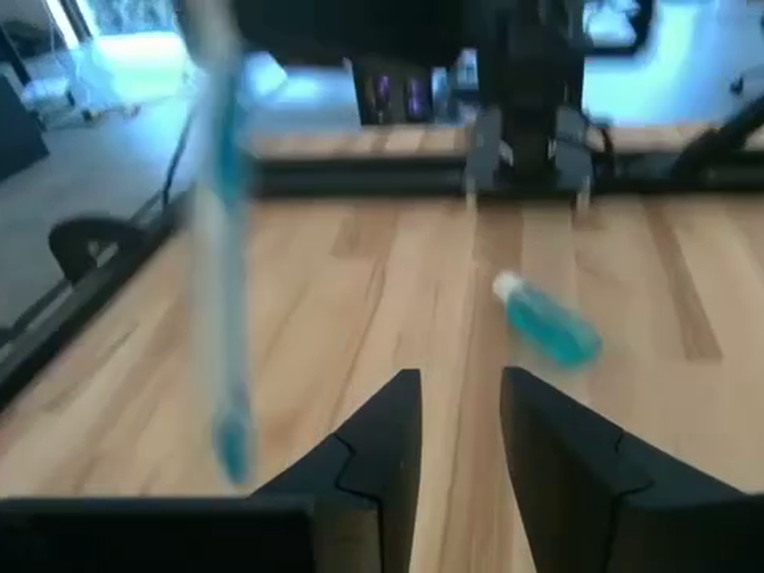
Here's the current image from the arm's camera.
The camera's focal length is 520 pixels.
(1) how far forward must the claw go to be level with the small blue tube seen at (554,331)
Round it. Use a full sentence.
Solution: Looking down the gripper's axis, the fingertips are behind the small blue tube seen at (554,331) by 9 in.
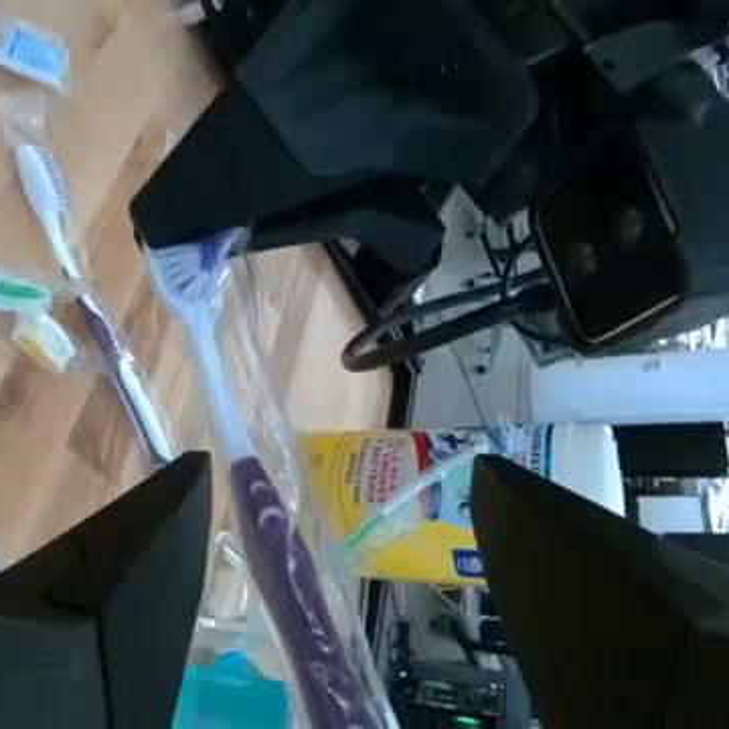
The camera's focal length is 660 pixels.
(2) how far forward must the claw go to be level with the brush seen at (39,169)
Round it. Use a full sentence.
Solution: Looking down the gripper's axis, the fingertips are behind the brush seen at (39,169) by 8 in.
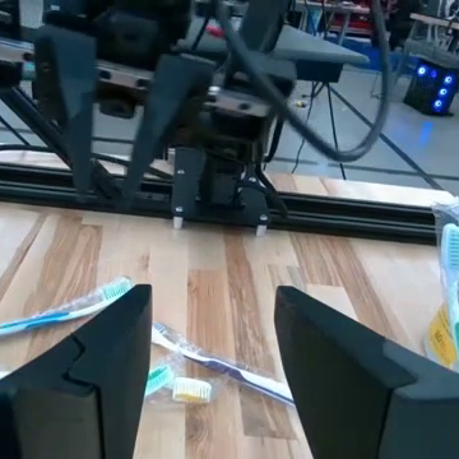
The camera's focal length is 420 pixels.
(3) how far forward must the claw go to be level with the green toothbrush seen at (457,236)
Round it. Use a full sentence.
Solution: Looking down the gripper's axis, the fingertips are behind the green toothbrush seen at (457,236) by 6 in.
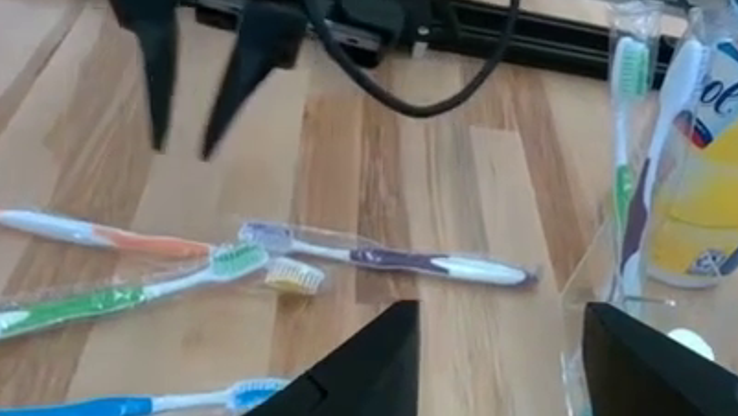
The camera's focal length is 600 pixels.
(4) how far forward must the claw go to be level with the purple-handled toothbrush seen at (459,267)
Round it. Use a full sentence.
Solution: Looking down the gripper's axis, the fingertips are behind the purple-handled toothbrush seen at (459,267) by 10 in.
